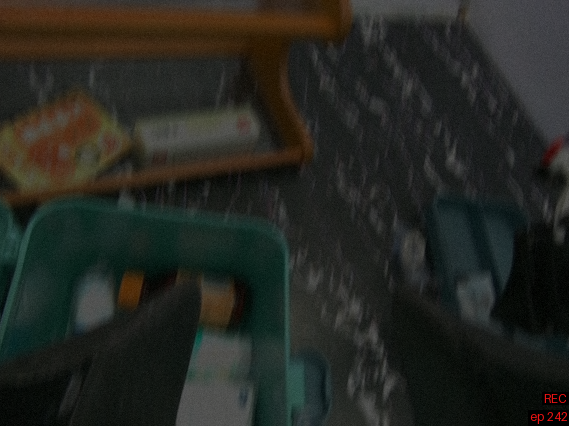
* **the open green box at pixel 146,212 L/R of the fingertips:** left
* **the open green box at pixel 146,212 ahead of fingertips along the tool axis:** 3.6 inches
